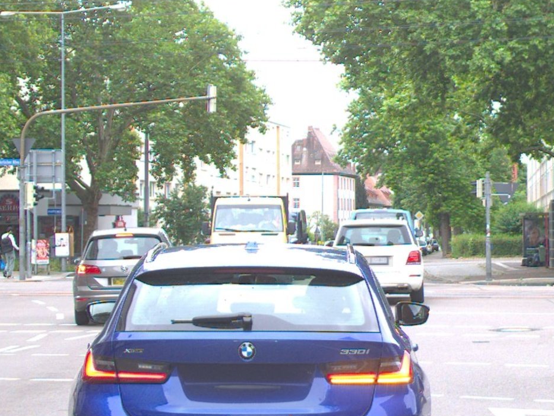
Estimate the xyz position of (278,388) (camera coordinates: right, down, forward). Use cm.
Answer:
(1, 82, 932)

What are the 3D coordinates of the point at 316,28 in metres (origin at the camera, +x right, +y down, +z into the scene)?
(1.26, -5.67, 65.05)

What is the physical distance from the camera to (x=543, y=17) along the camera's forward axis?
5925 centimetres

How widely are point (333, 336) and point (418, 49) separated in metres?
62.1

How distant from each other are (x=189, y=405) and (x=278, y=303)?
24.3 inches

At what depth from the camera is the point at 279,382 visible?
932 cm

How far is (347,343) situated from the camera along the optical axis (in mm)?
9387

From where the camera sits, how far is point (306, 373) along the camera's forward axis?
9340 millimetres

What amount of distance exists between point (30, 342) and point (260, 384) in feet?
65.4

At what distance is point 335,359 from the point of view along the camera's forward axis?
30.6ft

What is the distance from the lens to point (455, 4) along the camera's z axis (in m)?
60.9

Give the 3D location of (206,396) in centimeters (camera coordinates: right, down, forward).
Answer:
(-32, 86, 934)

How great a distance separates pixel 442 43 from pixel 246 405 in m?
58.5

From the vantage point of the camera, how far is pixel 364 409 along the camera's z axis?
9.34 m

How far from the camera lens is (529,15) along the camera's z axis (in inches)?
2339

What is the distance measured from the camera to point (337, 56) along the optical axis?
2496 inches

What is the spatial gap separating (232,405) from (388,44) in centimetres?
5790
